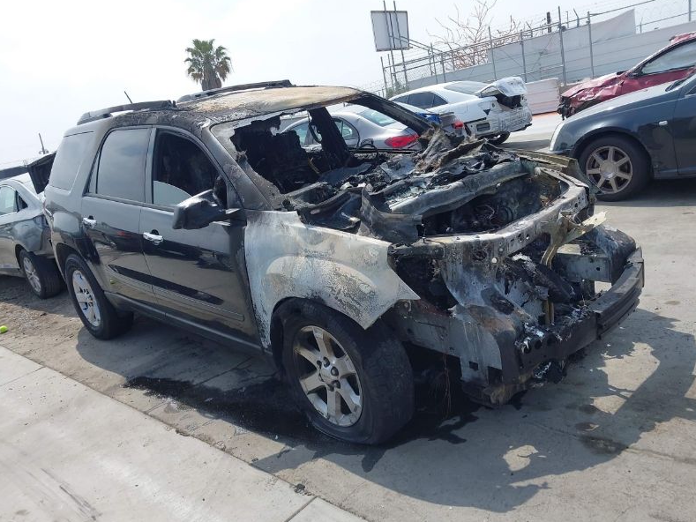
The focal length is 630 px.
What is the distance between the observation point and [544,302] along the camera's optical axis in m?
3.51

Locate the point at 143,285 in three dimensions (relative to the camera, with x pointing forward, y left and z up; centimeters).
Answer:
(496, 163, -19)

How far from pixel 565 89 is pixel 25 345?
18149 millimetres

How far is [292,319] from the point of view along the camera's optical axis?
142 inches

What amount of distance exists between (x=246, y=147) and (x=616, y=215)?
4.41 m

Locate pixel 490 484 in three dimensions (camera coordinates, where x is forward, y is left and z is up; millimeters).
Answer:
(3083, -699, -1101)

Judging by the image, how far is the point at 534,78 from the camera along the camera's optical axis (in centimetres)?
2198

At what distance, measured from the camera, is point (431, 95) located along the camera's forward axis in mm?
13533

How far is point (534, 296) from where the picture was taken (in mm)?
3446

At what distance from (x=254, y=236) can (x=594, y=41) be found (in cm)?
2037

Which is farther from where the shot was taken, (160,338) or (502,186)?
(160,338)

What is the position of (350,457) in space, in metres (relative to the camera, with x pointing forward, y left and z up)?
(3.53, -0.01, -1.11)

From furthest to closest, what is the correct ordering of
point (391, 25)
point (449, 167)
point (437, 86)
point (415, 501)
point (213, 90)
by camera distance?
point (391, 25)
point (437, 86)
point (213, 90)
point (449, 167)
point (415, 501)

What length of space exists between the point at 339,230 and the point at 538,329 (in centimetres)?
116

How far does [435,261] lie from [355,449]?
3.93 feet

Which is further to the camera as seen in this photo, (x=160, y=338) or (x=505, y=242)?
(x=160, y=338)

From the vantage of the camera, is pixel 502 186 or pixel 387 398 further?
pixel 502 186

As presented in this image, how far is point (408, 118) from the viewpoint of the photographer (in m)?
5.33

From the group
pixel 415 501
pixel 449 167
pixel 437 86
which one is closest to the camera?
pixel 415 501

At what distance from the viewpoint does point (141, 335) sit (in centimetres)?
614

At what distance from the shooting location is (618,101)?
294 inches

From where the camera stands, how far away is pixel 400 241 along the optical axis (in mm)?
3188

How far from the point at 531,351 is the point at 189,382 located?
2.89m
